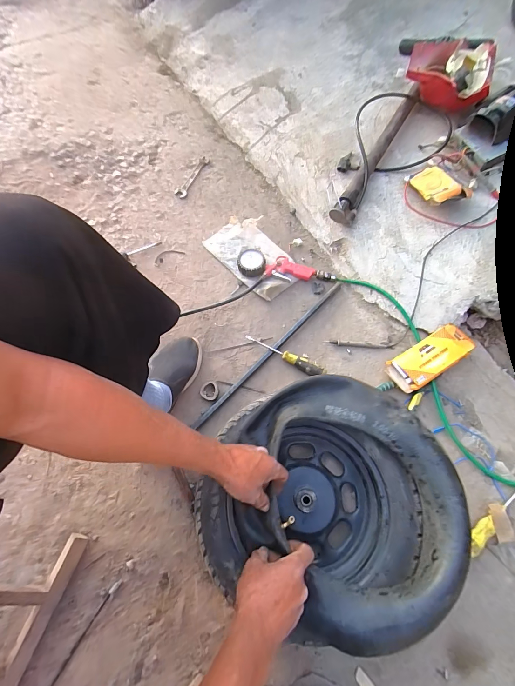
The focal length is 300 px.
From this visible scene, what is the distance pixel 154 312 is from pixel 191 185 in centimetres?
62.1

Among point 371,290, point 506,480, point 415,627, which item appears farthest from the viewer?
point 371,290

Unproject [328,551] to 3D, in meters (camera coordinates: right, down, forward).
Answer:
(0.125, 0.368, 0.536)

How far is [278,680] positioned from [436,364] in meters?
0.63

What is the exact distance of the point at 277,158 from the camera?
3.183ft

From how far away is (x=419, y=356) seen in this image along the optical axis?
2.159 feet

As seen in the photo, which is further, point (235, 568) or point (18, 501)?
point (18, 501)

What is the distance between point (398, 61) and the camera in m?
1.03

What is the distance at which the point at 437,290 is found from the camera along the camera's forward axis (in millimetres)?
708

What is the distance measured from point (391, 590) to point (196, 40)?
1872 millimetres

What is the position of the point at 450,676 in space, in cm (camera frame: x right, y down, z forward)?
(31.2, 53.8, 48.9)

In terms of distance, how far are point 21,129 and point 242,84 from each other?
0.79 meters

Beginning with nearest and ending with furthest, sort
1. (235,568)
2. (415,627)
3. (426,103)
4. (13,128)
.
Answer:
(415,627)
(235,568)
(426,103)
(13,128)

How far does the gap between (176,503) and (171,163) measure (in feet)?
3.25

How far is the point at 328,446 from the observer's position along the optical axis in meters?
0.59

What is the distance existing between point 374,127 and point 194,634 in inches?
52.40

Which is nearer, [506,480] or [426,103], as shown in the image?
[506,480]

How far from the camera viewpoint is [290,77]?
1141mm

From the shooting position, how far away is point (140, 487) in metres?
0.62

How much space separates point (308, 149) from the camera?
936 mm

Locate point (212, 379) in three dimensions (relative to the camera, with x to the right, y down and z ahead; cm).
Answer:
(-10.4, 8.5, 69.5)

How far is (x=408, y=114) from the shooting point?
0.89 m

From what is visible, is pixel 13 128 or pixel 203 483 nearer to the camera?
pixel 203 483
